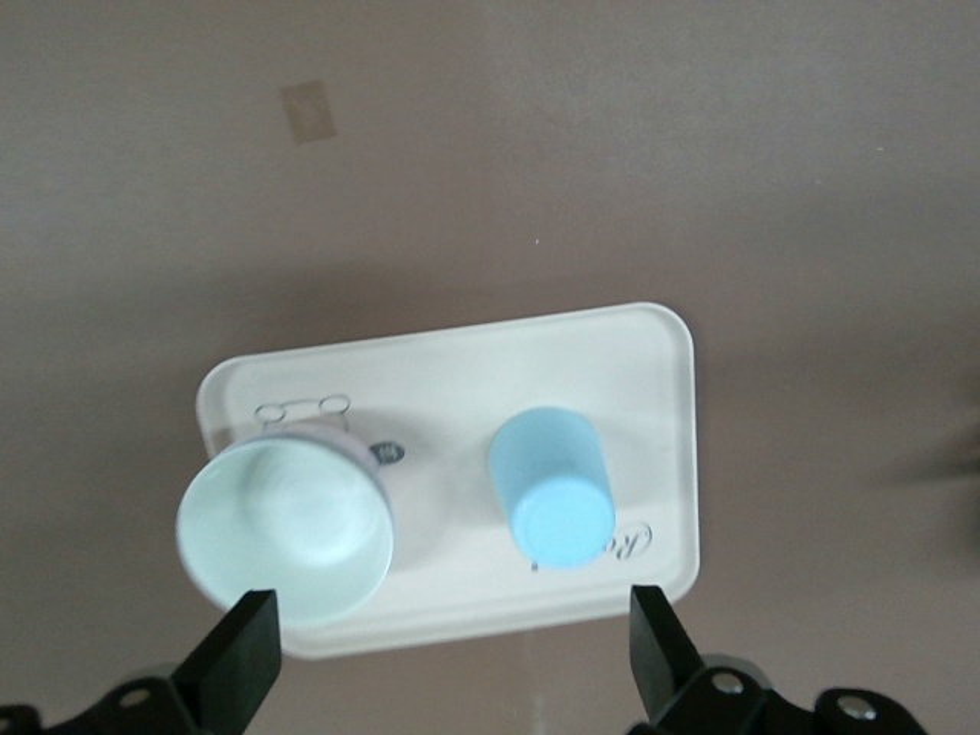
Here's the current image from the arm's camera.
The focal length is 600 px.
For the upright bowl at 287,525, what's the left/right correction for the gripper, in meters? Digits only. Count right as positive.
-0.122

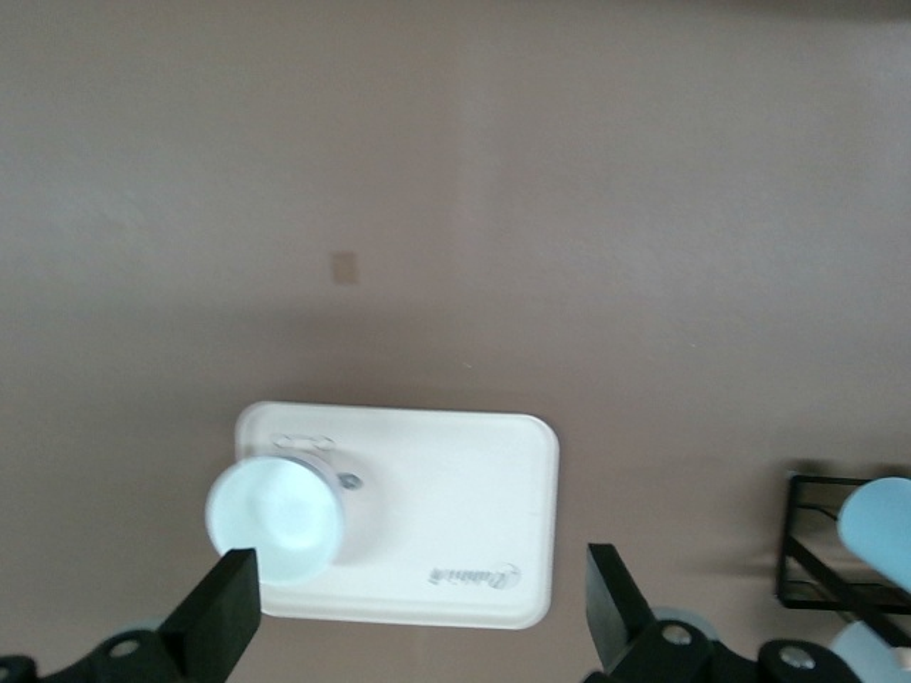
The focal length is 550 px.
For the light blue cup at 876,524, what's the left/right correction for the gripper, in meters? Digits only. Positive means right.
0.332

